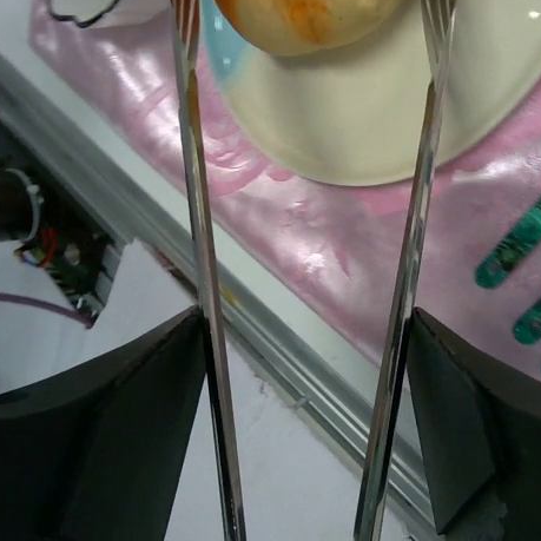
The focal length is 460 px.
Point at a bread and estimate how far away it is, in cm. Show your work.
Location: (288, 15)
Edge pixels: (225, 15), (389, 15)
Size in pixels = 389 − 225 = 164 px
Real size ≈ 7.4 cm
Depth = focal length × real size ÷ size in pixels = 460 × 7.4 ÷ 164 = 20.8 cm
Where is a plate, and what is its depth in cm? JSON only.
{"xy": [335, 116], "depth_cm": 23.9}
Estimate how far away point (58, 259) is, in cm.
41.7
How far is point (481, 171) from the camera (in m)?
0.21
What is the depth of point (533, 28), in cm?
18.2
